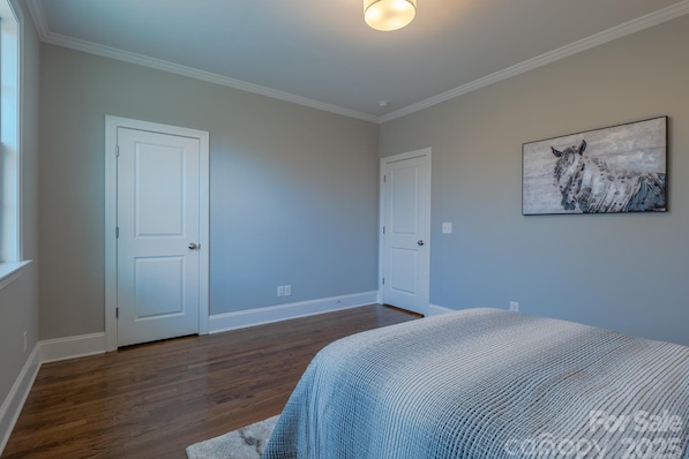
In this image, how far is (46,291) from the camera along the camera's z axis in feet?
8.65

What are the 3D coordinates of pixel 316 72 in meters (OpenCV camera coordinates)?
(-0.28, -1.56, 3.28)

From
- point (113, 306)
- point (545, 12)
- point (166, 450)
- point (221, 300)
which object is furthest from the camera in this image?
point (221, 300)

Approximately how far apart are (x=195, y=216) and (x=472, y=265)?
2.94m

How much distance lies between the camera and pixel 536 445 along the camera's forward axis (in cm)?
75

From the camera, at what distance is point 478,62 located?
10.2 ft

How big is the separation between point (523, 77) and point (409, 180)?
1631 mm

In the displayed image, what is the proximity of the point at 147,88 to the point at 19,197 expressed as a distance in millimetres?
1540

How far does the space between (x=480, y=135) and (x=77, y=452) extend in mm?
3966

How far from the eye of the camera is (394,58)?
9.88 feet

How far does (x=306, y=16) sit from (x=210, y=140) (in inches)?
63.0

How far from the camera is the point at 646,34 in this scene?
8.09 feet

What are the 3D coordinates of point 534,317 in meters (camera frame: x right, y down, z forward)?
(1.03, 0.48, 1.80)

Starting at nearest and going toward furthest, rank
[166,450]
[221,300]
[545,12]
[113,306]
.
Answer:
[166,450] → [545,12] → [113,306] → [221,300]

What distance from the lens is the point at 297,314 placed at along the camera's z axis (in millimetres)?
3966

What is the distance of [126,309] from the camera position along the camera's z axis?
9.73ft

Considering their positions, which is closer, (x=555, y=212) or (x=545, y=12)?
(x=545, y=12)

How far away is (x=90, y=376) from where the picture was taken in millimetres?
2389

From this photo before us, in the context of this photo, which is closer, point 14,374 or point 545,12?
point 14,374

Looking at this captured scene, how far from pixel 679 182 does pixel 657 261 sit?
56cm

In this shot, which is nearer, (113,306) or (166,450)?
(166,450)

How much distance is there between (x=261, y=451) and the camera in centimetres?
163

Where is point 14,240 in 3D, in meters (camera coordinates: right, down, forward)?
(-2.01, 0.07, 1.97)
